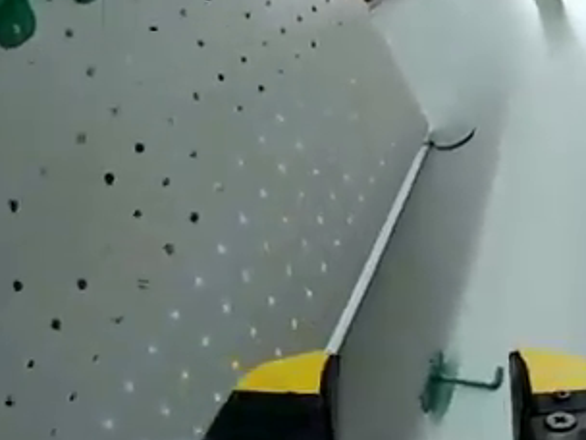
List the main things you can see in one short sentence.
There is a pale panel full of small holes, a green hook, a dark green object in the corner, and a gripper with two jaws.

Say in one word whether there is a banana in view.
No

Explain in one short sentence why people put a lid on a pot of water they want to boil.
A lid keeps the heat in, so the water boils sooner.

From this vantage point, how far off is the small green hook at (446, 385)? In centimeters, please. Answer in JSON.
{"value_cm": 22.6}

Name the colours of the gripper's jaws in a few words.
Yellow and black

